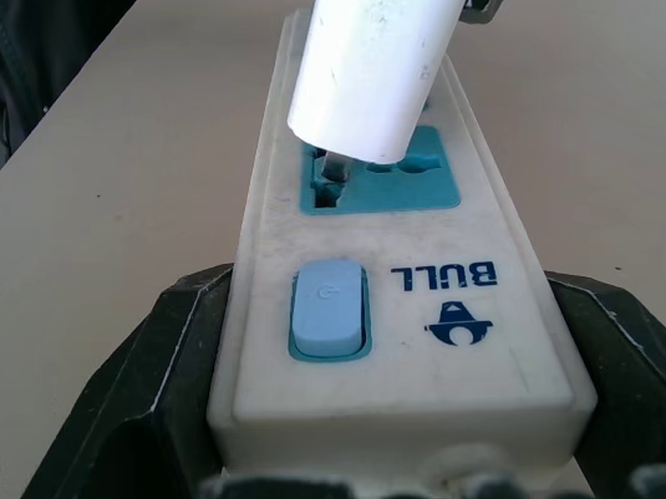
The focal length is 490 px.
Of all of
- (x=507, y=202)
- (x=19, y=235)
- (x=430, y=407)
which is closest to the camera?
(x=430, y=407)

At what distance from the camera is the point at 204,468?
69mm

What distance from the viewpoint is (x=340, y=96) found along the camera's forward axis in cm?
8.8

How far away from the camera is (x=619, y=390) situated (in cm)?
6.6

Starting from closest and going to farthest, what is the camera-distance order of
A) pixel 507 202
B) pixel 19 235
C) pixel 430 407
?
pixel 430 407 < pixel 507 202 < pixel 19 235

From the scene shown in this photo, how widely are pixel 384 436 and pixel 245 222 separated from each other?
0.050 meters

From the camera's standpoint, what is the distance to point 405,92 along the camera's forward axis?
3.45 inches

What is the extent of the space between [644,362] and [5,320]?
0.144 metres

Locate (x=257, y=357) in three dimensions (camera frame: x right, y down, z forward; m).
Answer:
(-0.011, 0.016, 0.075)

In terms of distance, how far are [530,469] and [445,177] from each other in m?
0.058

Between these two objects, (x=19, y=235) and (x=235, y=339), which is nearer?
(x=235, y=339)

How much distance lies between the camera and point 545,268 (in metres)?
0.147

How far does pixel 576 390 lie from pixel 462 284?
0.93 inches

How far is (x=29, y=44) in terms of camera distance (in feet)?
1.923

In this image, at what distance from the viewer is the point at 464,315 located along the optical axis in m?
0.079

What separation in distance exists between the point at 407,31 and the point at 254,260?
0.156 feet

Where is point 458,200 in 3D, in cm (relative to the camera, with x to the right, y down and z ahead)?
(2.6, -1.0, 9.9)

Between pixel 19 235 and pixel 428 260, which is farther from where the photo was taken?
pixel 19 235

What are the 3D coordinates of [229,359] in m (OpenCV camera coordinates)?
(-0.016, 0.017, 0.075)

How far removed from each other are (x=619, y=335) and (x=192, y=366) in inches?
2.36

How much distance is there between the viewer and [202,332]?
0.247ft

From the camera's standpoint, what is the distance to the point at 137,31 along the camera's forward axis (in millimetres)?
268

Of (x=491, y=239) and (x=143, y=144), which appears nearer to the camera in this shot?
(x=491, y=239)
